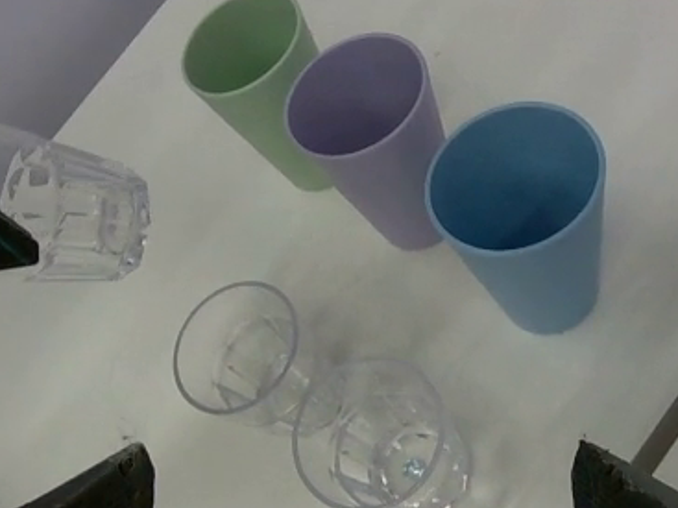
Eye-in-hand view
**Question:** If this image were mirrored left-to-right, would the mint green tumbler at (246, 54) then be to the left or right of the lavender tumbler at (361, 109)?
**Answer:** Right

**Question:** Suppose a robot must pull the blue tumbler at (516, 180), not push it, so it ends up further off-centre in the image. Which side of the blue tumbler at (516, 180) should the gripper hold, left or right?
**Answer:** Right

**Question:** If objects are stored in an array ordered by image column, with index 0 at the left, which gets index 0: the mint green tumbler at (246, 54) or the lavender tumbler at (361, 109)?
**Answer:** The mint green tumbler

**Question:** Turn the image upside down: which of the mint green tumbler at (246, 54) or the blue tumbler at (516, 180) would now appear higher?
**Answer:** The blue tumbler

**Question:** Turning the camera which way, right or left, would succeed in moving the blue tumbler at (516, 180) toward the centre of the frame?
**Answer:** Right

